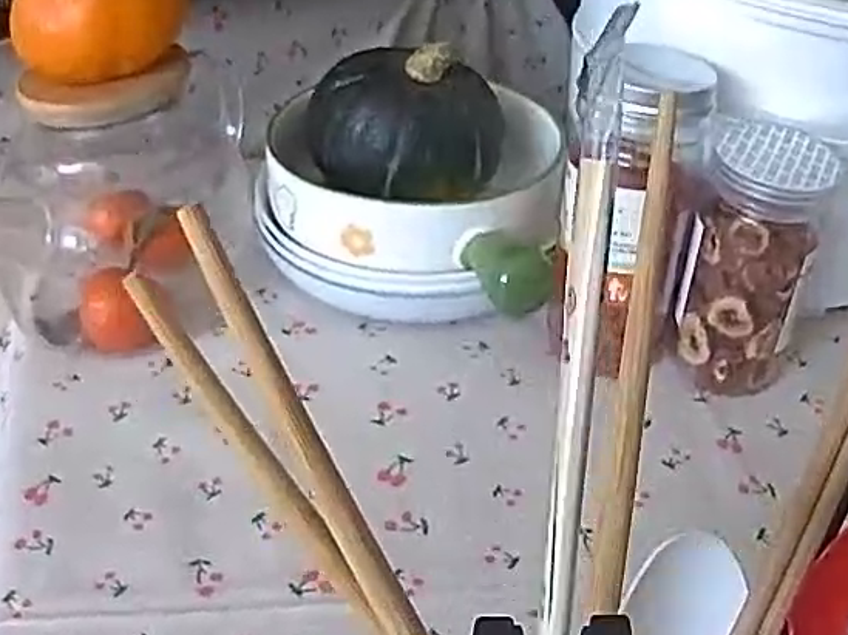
The green squash at pixel (396, 119) has a width of 9.7 centimeters.
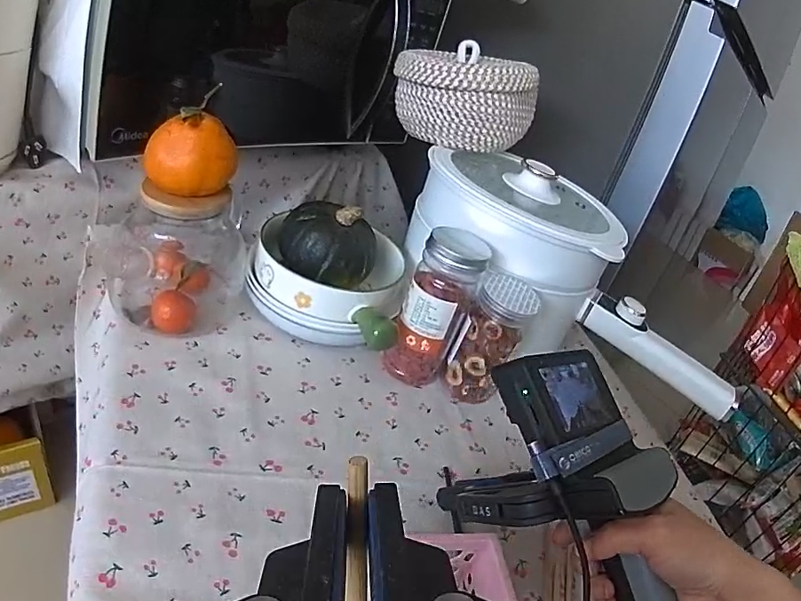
The dark squash at pixel (328, 242) has a width of 9.7 centimeters.
